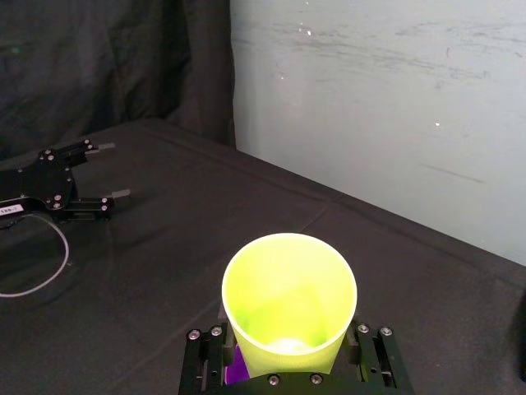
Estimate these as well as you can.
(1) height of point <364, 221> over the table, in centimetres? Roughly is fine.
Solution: 0 cm
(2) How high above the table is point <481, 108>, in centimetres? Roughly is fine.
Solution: 9 cm
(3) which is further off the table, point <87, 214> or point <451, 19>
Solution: point <451, 19>
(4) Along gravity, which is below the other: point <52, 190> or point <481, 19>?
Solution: point <52, 190>
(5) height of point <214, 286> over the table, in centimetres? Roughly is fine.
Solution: 0 cm
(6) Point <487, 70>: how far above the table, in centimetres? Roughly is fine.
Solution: 15 cm
